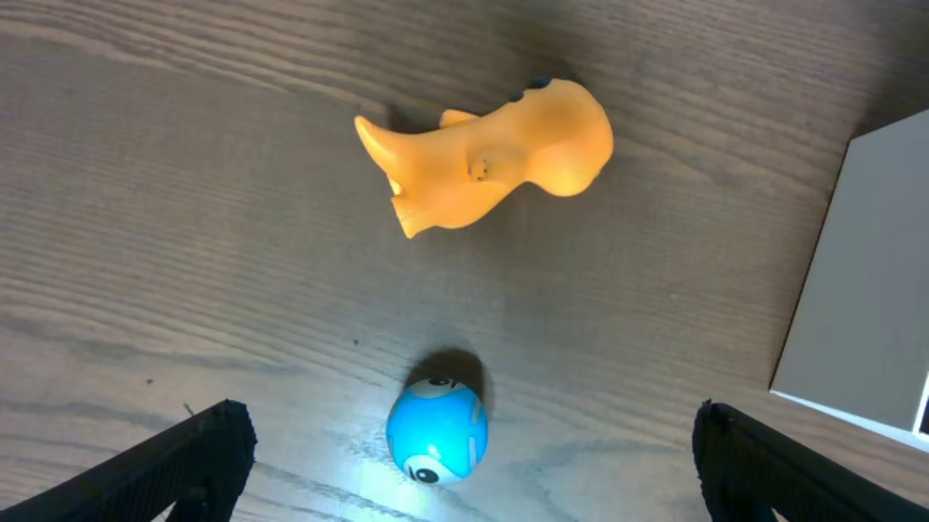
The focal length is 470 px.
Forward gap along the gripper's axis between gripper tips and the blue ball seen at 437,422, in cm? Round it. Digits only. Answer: 12
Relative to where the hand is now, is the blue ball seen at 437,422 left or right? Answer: left
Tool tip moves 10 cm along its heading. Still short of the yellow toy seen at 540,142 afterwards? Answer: Yes.
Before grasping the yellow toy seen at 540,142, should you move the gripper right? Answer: Yes.
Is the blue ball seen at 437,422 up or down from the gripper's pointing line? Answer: down
